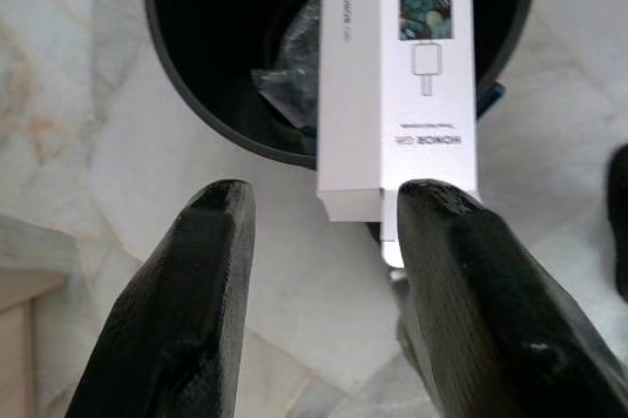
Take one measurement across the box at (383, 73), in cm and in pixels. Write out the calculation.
Real size ≈ 10.5 cm
Endpoints: (321, 73), (474, 73)
Size in the image = 474 - 321 = 153 px
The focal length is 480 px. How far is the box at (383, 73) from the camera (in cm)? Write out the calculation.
Distance = focal length * real size / size in the image = 480 * 10.5 / 153 = 32.9 cm
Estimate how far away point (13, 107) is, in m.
0.738
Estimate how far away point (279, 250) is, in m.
0.655
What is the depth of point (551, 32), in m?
0.604
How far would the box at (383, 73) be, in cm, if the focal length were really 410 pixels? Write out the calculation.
Distance = focal length * real size / size in the image = 410 * 10.5 / 153 = 28.1 cm
